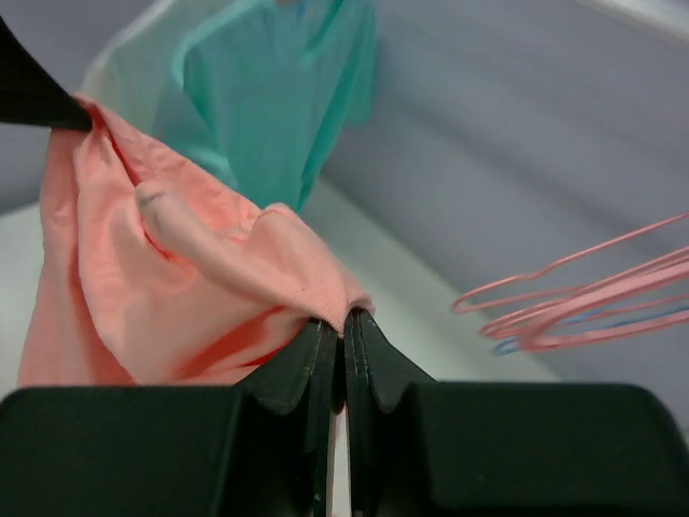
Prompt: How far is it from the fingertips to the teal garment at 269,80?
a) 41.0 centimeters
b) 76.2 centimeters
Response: a) 41.0 centimeters

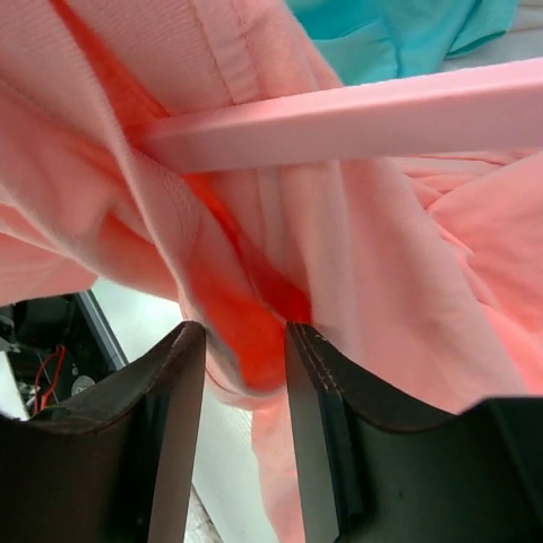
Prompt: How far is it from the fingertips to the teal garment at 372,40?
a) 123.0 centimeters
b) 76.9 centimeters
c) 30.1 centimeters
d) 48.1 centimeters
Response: c) 30.1 centimeters

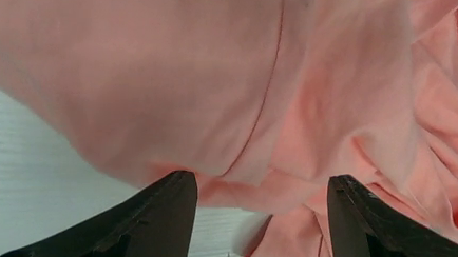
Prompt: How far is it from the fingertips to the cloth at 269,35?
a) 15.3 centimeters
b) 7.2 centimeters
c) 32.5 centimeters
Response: b) 7.2 centimeters

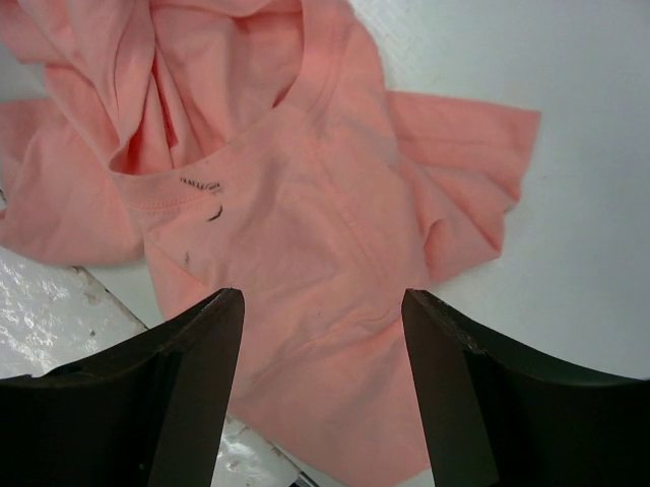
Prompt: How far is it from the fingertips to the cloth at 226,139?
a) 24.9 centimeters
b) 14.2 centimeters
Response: b) 14.2 centimeters

